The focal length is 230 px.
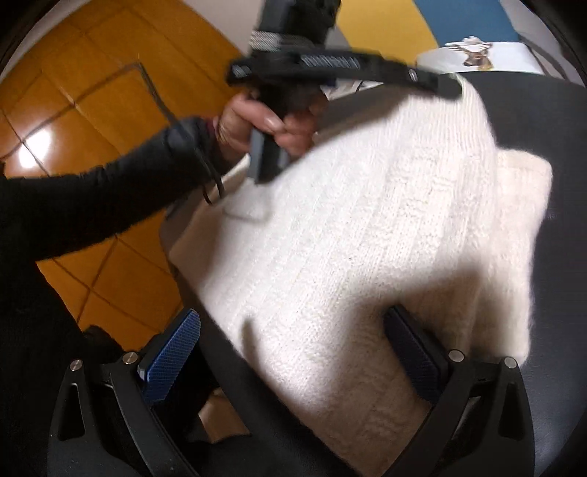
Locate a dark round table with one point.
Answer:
(543, 121)

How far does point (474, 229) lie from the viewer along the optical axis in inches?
4.19

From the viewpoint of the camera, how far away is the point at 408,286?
0.397 ft

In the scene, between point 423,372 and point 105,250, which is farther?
point 105,250

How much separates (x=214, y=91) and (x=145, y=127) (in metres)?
0.513

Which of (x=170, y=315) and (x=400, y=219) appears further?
(x=170, y=315)

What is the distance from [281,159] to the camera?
0.779ft

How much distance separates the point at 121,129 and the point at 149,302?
1019 millimetres

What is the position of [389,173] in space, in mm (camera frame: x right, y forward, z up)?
(87, 178, 64)

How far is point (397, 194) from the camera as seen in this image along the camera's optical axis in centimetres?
16.1

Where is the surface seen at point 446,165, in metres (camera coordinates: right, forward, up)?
(0.125, 0.142, 0.065)

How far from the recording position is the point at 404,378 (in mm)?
92

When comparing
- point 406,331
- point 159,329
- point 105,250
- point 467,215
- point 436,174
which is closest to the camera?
point 406,331

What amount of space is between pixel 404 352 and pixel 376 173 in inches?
6.04

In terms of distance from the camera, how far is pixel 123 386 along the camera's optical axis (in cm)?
4.9

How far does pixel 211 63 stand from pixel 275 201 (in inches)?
61.04

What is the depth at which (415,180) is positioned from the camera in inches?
6.14

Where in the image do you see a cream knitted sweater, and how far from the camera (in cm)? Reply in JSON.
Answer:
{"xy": [367, 235], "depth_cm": 16.1}

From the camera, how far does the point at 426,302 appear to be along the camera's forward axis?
0.356ft
